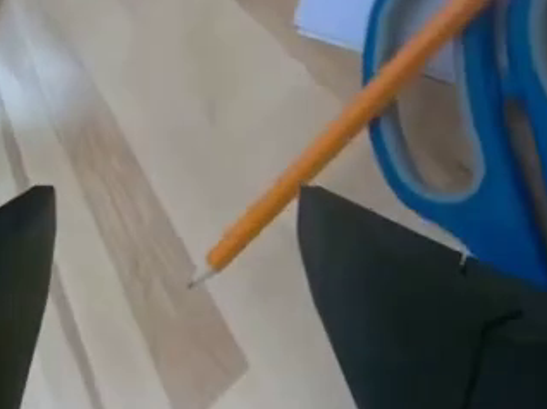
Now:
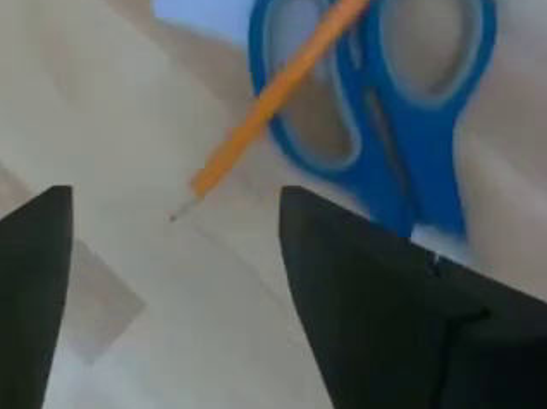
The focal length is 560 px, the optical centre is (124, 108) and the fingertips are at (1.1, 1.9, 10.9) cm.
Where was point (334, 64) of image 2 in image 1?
[463, 61]
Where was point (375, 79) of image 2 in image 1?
[519, 82]
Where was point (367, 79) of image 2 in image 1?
[508, 83]
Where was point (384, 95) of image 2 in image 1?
[530, 105]
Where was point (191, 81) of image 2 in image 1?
[321, 98]
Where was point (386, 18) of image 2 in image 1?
out of view
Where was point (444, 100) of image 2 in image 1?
out of view
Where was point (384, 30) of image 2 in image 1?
[538, 14]
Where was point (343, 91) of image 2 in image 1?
[468, 98]
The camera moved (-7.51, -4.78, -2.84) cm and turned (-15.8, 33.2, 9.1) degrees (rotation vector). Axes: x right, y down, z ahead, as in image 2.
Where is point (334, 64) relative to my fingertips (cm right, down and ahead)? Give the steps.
Same point in image 1: (463, 61)
Lens distortion: small
Without the rotation = (463, 61) rotated by (15.8, -33.2, -9.1) degrees = (90, -112)
Parallax in x = 90 - 334 = -244 px
Pixels from centre = 90 - 124 = -34 px
Depth = (focal length * move right - pixels from centre * move ahead) / parallax = (560 * (-7.51) - (-34) * (-2.84)) / (-244) = (-4205.6 - 96.56) / (-244) = -4302.16 / (-244) = 17.6 cm
Right of the camera = (x - centre x) * depth / focal length = (334 - 124) * 17.6 / 560 = 6.6 cm
Down from the camera = (y - centre y) * depth / focal length = (64 - 108) * 17.6 / 560 = -1.4 cm
Offset = (right, down, depth) - fingertips = (6.6, -1.4, 17.6) - (1.1, 1.9, 10.9) = (5.5, -3.3, 6.7) cm
Is that point where the fingertips would close? no
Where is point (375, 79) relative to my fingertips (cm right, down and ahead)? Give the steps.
Same point in image 1: (519, 82)
Lens distortion: small
Without the rotation = (519, 82) rotated by (15.8, -33.2, -9.1) degrees = (134, -93)
Parallax in x = 134 - 375 = -241 px
Pixels from centre = 134 - 124 = 10 px
Depth = (focal length * move right - pixels from centre * move ahead) / parallax = (560 * (-7.51) - 10 * (-2.84)) / (-241) = (-4205.6 - (-28.4)) / (-241) = -4177.2 / (-241) = 17.3 cm
Right of the camera = (x - centre x) * depth / focal length = (375 - 124) * 17.3 / 560 = 7.8 cm
Down from the camera = (y - centre y) * depth / focal length = (79 - 108) * 17.3 / 560 = -0.9 cm
Offset = (right, down, depth) - fingertips = (7.8, -0.9, 17.3) - (1.1, 1.9, 10.9) = (6.7, -2.8, 6.4) cm
Is that point where the fingertips would close? no
